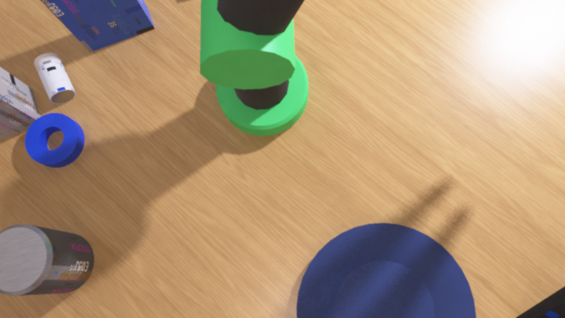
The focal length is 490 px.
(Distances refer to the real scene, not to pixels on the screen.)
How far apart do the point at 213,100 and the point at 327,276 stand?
276 mm

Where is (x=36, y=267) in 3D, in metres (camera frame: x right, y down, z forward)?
(-0.255, 0.112, 0.506)

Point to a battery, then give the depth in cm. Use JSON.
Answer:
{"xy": [54, 78], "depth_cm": 64.4}

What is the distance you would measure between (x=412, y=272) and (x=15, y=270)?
44.2cm

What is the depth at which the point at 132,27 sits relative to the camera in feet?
2.191

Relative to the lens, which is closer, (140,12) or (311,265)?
(311,265)

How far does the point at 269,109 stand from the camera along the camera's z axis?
2.014ft

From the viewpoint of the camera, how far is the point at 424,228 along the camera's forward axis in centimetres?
60.2

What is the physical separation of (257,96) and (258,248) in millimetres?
188

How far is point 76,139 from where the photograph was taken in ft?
2.085

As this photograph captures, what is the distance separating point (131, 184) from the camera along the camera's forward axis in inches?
25.05

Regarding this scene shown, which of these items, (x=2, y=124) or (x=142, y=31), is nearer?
(x=2, y=124)

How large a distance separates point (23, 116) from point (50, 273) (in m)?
0.227

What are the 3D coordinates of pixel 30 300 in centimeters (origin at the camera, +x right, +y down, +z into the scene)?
(-31.3, 17.6, 60.7)

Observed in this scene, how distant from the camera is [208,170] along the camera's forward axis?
63.5 cm

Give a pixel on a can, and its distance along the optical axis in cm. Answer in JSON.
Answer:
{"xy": [37, 261], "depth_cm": 50.8}

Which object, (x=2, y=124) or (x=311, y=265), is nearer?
(x=311, y=265)

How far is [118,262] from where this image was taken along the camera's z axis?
2.010 ft

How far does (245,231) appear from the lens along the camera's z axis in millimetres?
613
